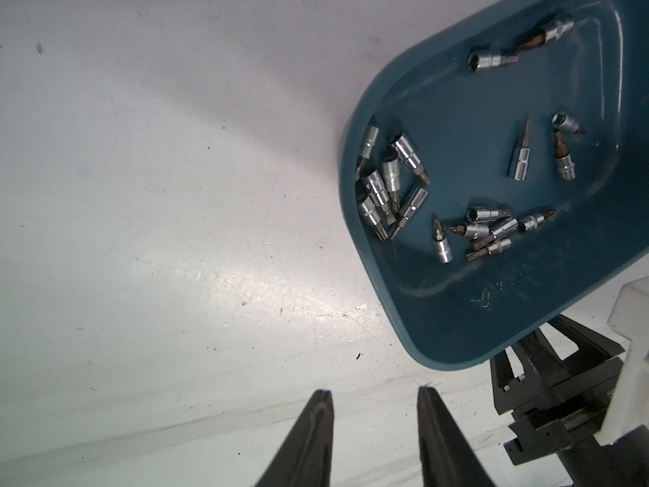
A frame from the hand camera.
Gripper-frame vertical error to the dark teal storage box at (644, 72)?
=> Up 102 mm.
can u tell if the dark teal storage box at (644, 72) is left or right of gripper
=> Right.
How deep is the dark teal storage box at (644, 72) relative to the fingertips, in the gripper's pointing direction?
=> About 157 mm.
